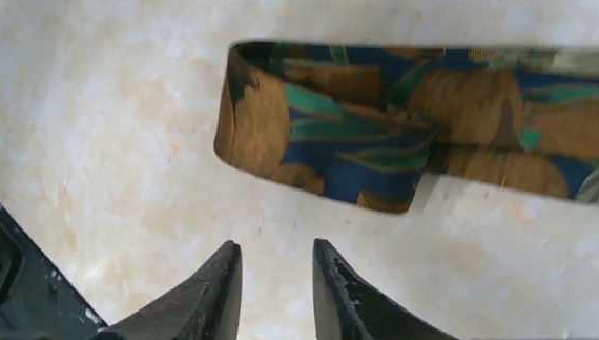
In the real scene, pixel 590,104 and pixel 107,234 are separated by 27.6 cm, point to point.
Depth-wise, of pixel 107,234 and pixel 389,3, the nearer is pixel 389,3.
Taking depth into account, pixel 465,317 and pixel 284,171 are 10.2 cm apart.
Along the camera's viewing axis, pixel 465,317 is 19.8 cm out.
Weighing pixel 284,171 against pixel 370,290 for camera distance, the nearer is pixel 370,290.
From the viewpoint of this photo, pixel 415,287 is 20.8 cm away.
